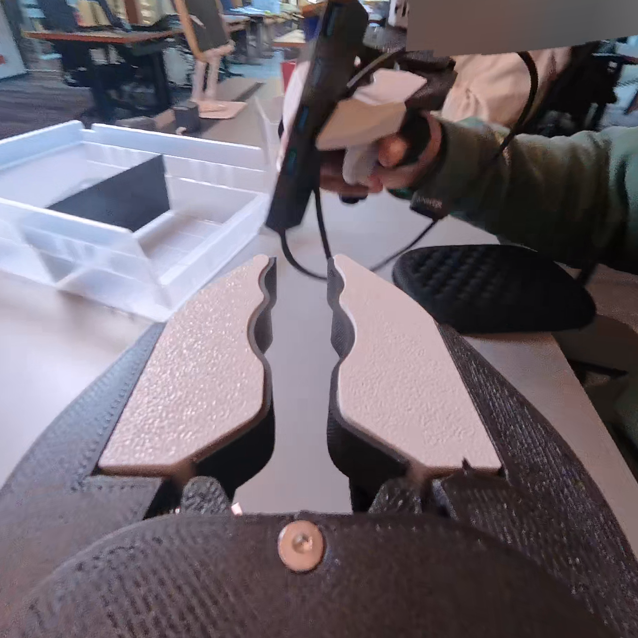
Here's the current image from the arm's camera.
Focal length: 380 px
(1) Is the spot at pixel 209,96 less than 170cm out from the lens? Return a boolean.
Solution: true
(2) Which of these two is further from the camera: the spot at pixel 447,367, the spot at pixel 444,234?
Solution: the spot at pixel 444,234
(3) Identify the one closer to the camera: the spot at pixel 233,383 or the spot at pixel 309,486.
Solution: the spot at pixel 233,383
